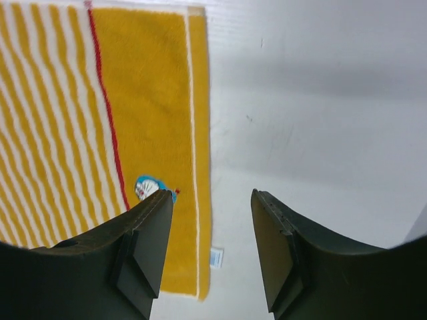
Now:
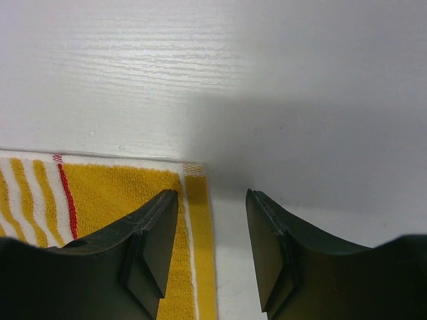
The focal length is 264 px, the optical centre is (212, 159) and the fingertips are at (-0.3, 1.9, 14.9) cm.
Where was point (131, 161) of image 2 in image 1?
[147, 4]
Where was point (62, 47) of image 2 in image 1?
out of view
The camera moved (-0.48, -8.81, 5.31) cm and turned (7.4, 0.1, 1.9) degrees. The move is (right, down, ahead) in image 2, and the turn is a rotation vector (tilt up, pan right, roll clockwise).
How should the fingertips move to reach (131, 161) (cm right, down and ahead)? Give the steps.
In image 1: (147, 4)
Lens distortion: small
Without the rotation = (147, 4) rotated by (-7.4, -0.1, -1.9) degrees = (146, 49)
Disparity in y = 49 - 161 = -112 px
Pixels from centre = 49 - 159 = -110 px
Depth = (focal length * move down - pixels from centre * move ahead) / disparity = (264 * (-8.81) - (-110) * 5.31) / (-112) = (-2325.84 - (-584.1)) / (-112) = -1741.74 / (-112) = 15.6 cm
Right of the camera = (x - centre x) * depth / focal length = (131 - 212) * 15.6 / 264 = -4.8 cm
Down from the camera = (y - centre y) * depth / focal length = (161 - 159) * 15.6 / 264 = 0.1 cm
From the fingertips = (right, down, depth) - fingertips = (-4.8, 0.1, 15.6) - (-0.3, 1.9, 14.9) = (-4.5, -1.8, 0.7) cm
Between the fingers? no
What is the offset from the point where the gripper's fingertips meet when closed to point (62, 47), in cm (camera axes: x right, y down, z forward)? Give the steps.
In image 1: out of view, so can't triangulate
Depth ~ 13.2 cm
Right of the camera = (x - centre x) * depth / focal length = (62 - 212) * 13.2 / 264 = -7.5 cm
Down from the camera = (y - centre y) * depth / focal length = (47 - 159) * 13.2 / 264 = -5.6 cm
From the fingertips = (right, down, depth) - fingertips = (-7.5, -5.6, 13.2) - (-0.3, 1.9, 14.9) = (-7.2, -7.5, -1.7) cm
Between the fingers? no
